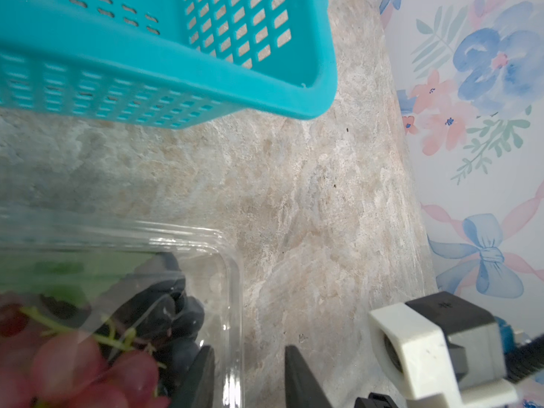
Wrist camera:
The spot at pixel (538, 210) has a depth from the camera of 43.2 centimetres.
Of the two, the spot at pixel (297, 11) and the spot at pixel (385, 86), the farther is the spot at pixel (385, 86).
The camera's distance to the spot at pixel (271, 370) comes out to 20.0 centimetres.
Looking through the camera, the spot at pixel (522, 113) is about 43.8 centimetres away.
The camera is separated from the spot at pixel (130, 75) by 6.3 centimetres.
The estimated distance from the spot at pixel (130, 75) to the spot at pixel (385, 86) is 49.3 centimetres.
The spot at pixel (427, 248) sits 47.7 centimetres from the camera.
